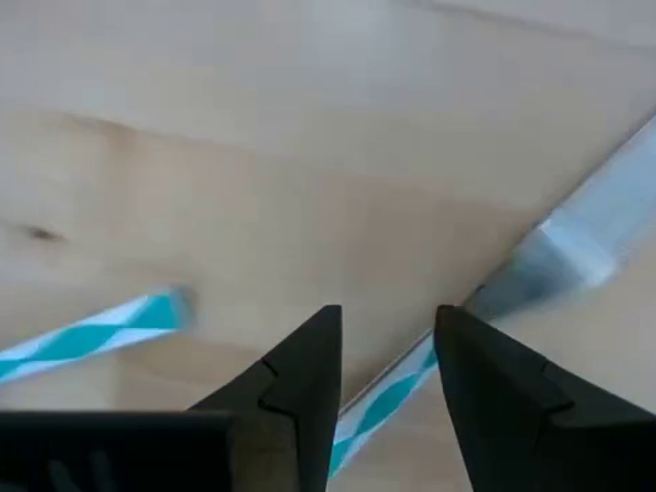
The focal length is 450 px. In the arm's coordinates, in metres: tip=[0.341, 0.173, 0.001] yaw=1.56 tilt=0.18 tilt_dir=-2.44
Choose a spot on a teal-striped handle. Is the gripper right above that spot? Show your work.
Teal-striped handle: pixel (387, 402)
Spot straight below the gripper: (396, 310)
Gap right in the image ≈ -0.002 m
Gap up in the image ≈ -0.026 m
Image right, in the arm's axes = (cos(yaw), sin(yaw)) = (cos(1.56), sin(1.56)) = (0.011, 1.000)
Image up, in the arm's axes = (-sin(yaw), cos(yaw)) = (-1.000, 0.011)
Move = gap right × image right + gap up × image up = -0.002 × (0.011, 1.000) + (-0.026) × (-1.000, 0.011) = (0.026, -0.002) m
New position = tip + move = (0.341, 0.173) + (0.026, -0.002) = (0.367, 0.171) m
Length of the move = √(0.026² + (-0.002)²) = 0.026 m
Lined up (within 0.02 m)? 0.026 ≥ 0.02, so no
